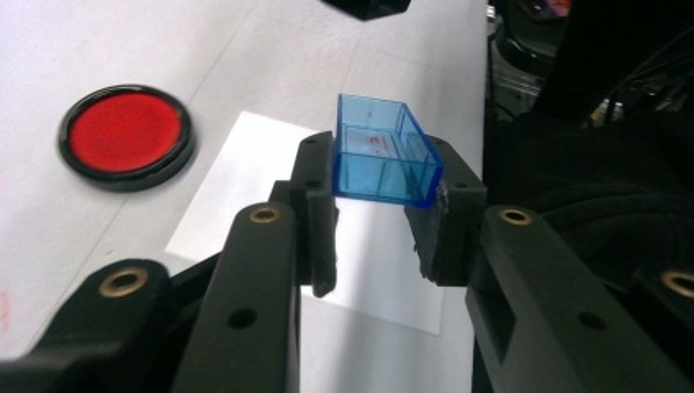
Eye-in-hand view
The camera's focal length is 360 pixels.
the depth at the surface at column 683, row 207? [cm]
19.6 cm

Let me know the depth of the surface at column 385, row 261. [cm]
19.8 cm

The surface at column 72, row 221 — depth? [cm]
18.3 cm

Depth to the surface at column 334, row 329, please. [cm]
17.6 cm

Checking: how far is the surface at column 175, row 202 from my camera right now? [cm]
19.7 cm

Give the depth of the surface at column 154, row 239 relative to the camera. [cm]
18.5 cm

